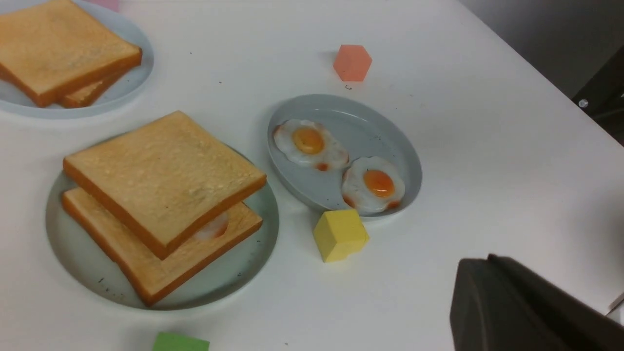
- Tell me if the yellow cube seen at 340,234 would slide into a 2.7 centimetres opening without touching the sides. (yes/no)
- No
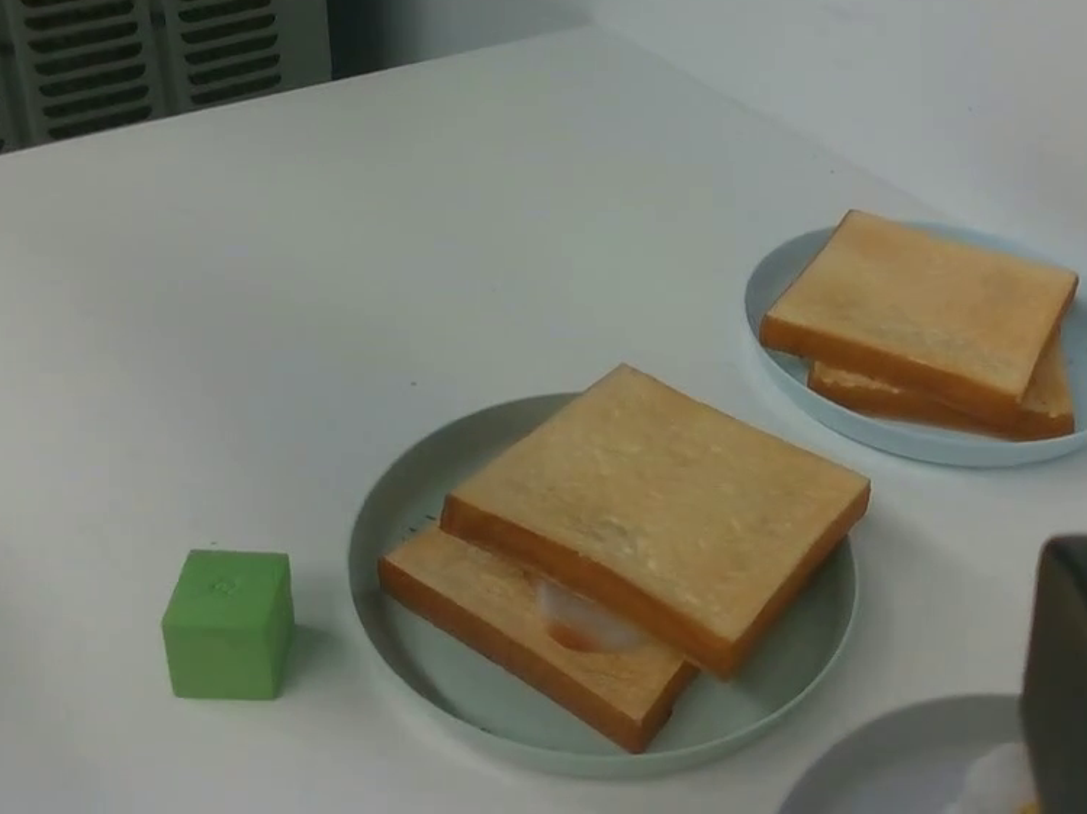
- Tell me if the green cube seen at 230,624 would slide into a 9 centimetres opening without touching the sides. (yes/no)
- Yes
